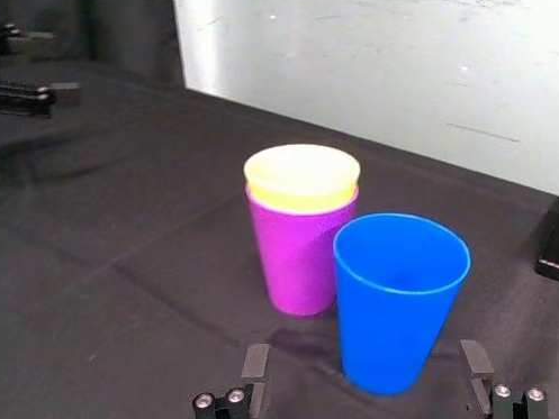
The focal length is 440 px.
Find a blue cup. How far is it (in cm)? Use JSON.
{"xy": [403, 264], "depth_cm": 24.6}
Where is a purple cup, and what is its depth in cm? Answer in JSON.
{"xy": [292, 240], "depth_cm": 23.8}
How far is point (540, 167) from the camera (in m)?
0.69
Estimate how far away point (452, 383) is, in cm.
24.6
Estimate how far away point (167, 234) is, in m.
0.35
